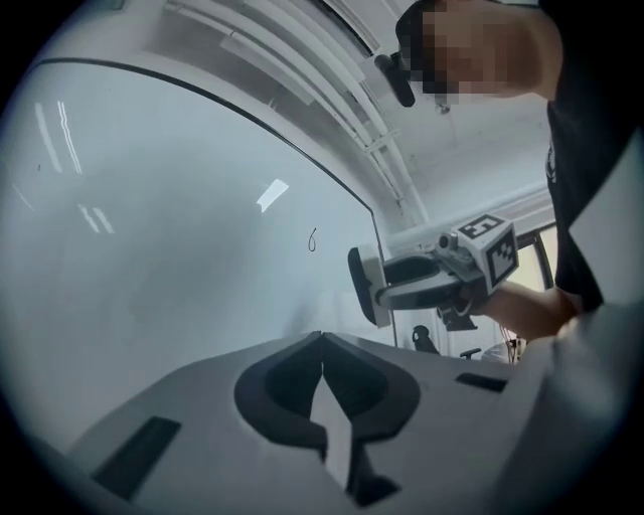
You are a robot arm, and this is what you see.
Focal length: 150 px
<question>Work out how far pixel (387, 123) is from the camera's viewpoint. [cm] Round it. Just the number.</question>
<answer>126</answer>
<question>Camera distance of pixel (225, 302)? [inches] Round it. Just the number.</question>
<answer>6</answer>
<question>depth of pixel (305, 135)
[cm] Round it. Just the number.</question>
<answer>107</answer>
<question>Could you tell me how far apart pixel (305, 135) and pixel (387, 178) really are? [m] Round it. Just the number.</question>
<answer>1.19</answer>
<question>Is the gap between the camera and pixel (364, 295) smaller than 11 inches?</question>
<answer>yes</answer>
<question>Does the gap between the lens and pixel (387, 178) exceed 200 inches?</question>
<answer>no</answer>
